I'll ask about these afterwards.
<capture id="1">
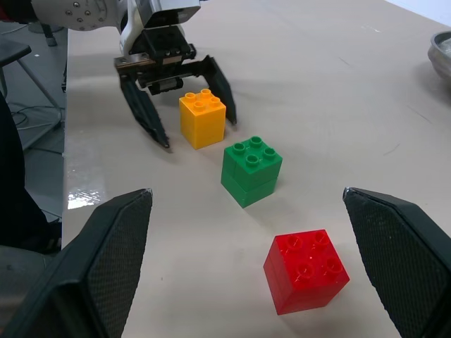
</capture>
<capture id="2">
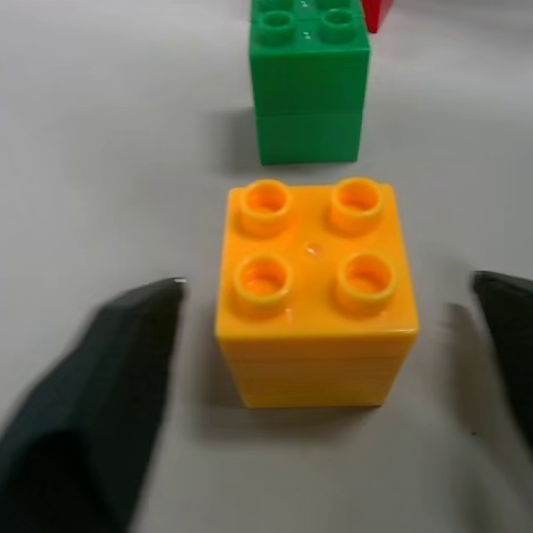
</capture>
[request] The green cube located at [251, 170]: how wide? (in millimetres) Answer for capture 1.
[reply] A grasp on the green cube located at [251, 170] requires a jaw opening of about 49 mm.
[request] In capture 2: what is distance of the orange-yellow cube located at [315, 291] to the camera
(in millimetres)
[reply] The orange-yellow cube located at [315, 291] lies at roughly 78 mm from the camera.
